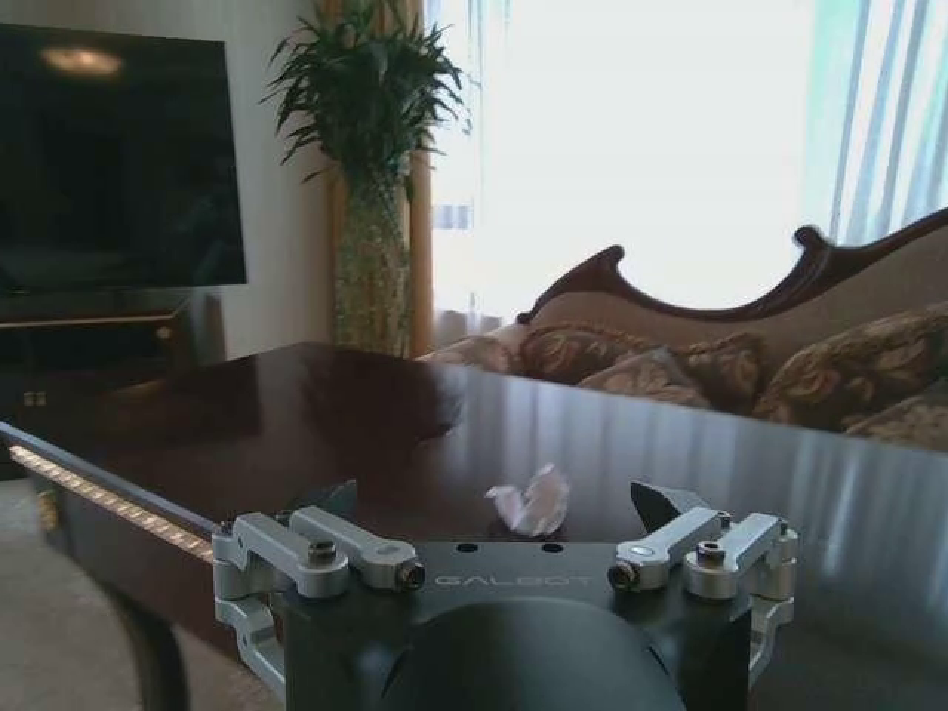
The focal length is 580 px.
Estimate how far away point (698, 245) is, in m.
2.289
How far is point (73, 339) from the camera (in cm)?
216.3
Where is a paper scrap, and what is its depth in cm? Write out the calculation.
Location: (533, 499)
Edges: (500, 519), (569, 491)
Apparent size = sqrt((569 - 500)^2 + (519 - 491)^2) = 74 px
Actual size: about 5.6 cm
Depth = focal length * actual size / apparent size = 580 * 5.6 / 74 = 43.9 cm
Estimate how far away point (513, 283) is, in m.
2.749
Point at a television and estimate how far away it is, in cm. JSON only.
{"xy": [119, 147], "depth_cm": 213.8}
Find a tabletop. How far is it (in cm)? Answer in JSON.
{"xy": [296, 430], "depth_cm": 62.1}
